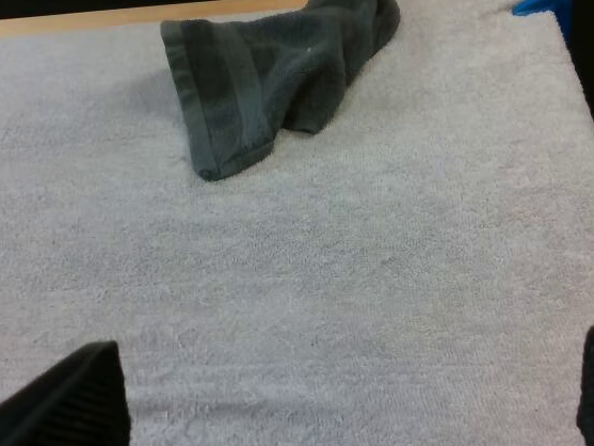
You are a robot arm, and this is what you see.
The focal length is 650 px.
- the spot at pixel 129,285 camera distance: 43.9 cm.
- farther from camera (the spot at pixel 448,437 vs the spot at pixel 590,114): The spot at pixel 590,114.
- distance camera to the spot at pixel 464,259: 41.2 cm.
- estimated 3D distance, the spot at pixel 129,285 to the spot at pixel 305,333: 13.0 cm.
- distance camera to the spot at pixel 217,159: 50.8 cm.
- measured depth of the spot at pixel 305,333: 39.0 cm.
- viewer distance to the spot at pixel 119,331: 41.3 cm.
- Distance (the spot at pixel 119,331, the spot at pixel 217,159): 15.9 cm.
